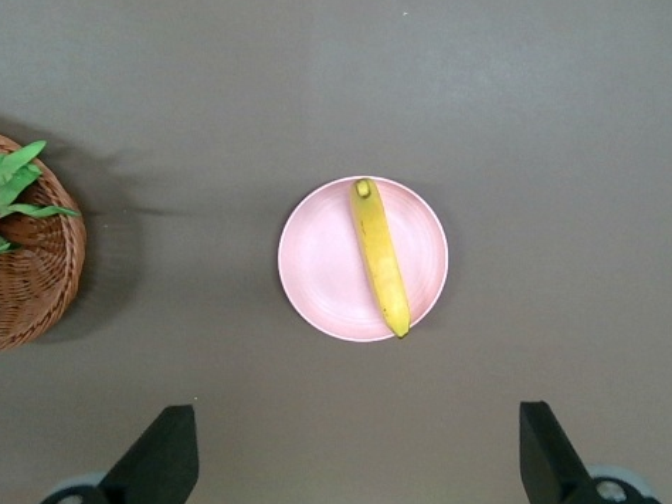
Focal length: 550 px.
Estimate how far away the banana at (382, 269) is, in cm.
64.1
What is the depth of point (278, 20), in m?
0.616
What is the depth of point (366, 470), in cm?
70.4
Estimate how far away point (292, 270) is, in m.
0.644
